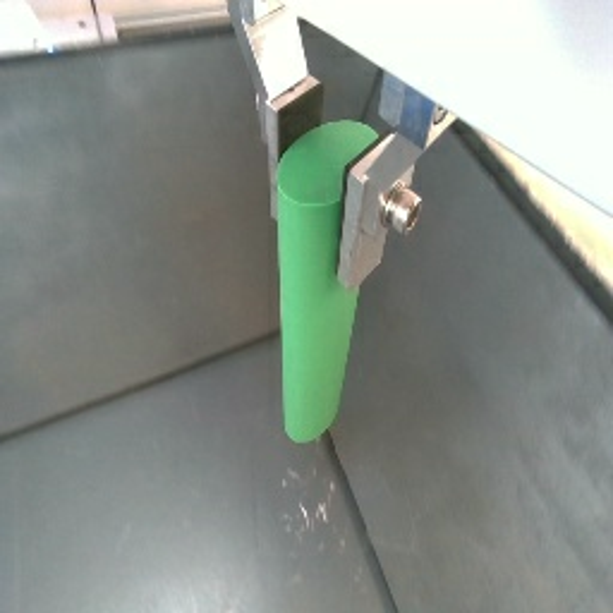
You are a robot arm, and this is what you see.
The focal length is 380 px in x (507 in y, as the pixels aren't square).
Query: Give me the depth of point [75, 525].
Result: 28.9 centimetres
Query: Give the depth of point [73, 302] relative to the camera.
Result: 31.1 centimetres
Query: Which lies at a shorter distance from the camera: point [437, 149] or point [281, 65]?
Result: point [281, 65]
Query: How far does point [58, 441] lie from the point of view of this shot?
Result: 31.7 centimetres
Query: Estimate the camera's range to point [331, 501].
Result: 31.4 centimetres
Query: Depth of point [171, 496] from the viewer?
Result: 30.5 centimetres
